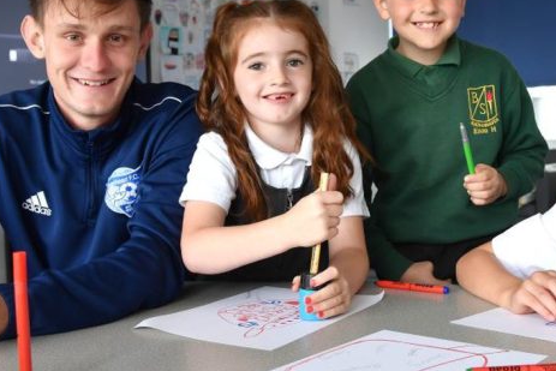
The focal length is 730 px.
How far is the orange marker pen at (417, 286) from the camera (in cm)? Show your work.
Edges: (375, 284), (449, 291)
Actual span parallel to the image plane ≈ 12.4 cm
Span in pixels = √((449 − 375)² + (291 − 284)²) = 74 px
Distance = focal length × actual span / span in pixels = 730 × 12.4 / 74 = 122.3 cm
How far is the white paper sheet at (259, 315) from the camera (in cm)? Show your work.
Edges: (136, 329), (383, 291)
Actual span parallel to the image plane ≈ 35.3 cm
Span in pixels = √((383 − 136)² + (329 − 291)²) = 250 px
Distance = focal length × actual span / span in pixels = 730 × 35.3 / 250 = 103.1 cm
